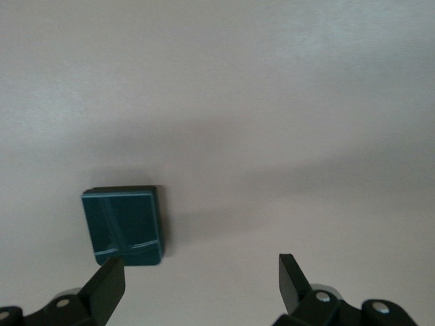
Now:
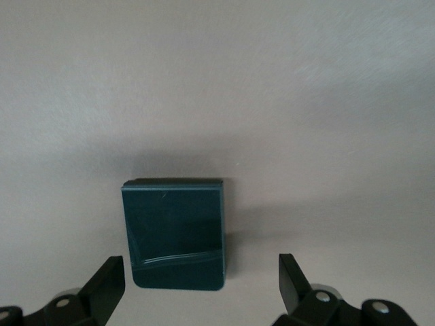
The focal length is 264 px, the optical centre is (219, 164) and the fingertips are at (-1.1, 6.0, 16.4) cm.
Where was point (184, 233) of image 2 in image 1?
[129, 228]
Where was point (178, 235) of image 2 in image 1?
[125, 229]
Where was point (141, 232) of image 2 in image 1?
[99, 228]
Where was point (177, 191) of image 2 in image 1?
[121, 196]
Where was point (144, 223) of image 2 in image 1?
[100, 220]
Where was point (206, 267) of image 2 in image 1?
[147, 251]
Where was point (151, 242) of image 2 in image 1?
[107, 234]
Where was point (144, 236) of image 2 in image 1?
[102, 230]
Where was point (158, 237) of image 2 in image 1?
[111, 230]
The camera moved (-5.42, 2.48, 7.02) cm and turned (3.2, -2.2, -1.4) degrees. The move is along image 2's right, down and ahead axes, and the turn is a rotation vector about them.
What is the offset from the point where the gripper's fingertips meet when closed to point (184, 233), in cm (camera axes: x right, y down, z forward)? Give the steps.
Match in image 1: (129, 228)
Lens distortion: small
Corrected for the turn = (129, 228) rotated by (-3.2, 2.2, 1.4) degrees = (137, 241)
Disparity in x = 137 - 184 = -47 px
Pixels from centre = 137 - 219 = -82 px
Depth = (focal length * move right - pixels from centre * move ahead) / disparity = (264 * (-5.42) - (-82) * 7.02) / (-47) = (-1430.88 - (-575.64)) / (-47) = -855.24 / (-47) = 18.2 cm
Right of the camera = (x - centre x) * depth / focal length = (184 - 219) * 18.2 / 264 = -2.4 cm
Down from the camera = (y - centre y) * depth / focal length = (233 - 164) * 18.2 / 264 = 4.8 cm
Offset = (right, down, depth) - fingertips = (-2.4, 4.8, 18.2) - (-1.1, 6.0, 16.4) = (-1.3, -1.2, 1.8) cm
Would closing now pinch that exact spot? no
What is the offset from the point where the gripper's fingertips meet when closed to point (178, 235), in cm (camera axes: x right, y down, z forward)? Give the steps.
Match in image 1: (125, 229)
Lens distortion: small
Corrected for the turn = (125, 229) rotated by (-3.2, 2.2, 1.4) degrees = (133, 242)
Disparity in x = 133 - 178 = -45 px
Pixels from centre = 133 - 219 = -86 px
Depth = (focal length * move right - pixels from centre * move ahead) / disparity = (264 * (-5.42) - (-86) * 7.02) / (-45) = (-1430.88 - (-603.72)) / (-45) = -827.16 / (-45) = 18.4 cm
Right of the camera = (x - centre x) * depth / focal length = (178 - 219) * 18.4 / 264 = -2.9 cm
Down from the camera = (y - centre y) * depth / focal length = (235 - 164) * 18.4 / 264 = 4.9 cm
Offset = (right, down, depth) - fingertips = (-2.9, 4.9, 18.4) - (-1.1, 6.0, 16.4) = (-1.8, -1.1, 2.0) cm
Would closing now pinch that exact spot? no
